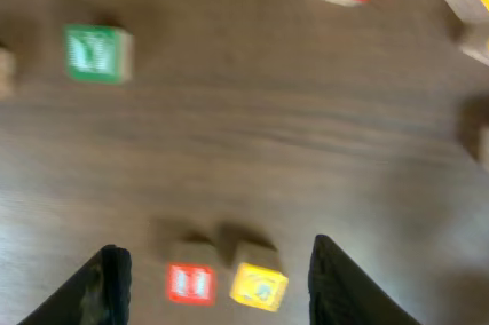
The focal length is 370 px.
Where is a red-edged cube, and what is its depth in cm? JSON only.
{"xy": [191, 278], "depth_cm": 25.5}
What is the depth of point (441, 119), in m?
0.250
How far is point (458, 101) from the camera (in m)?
0.247
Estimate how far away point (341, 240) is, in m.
0.274
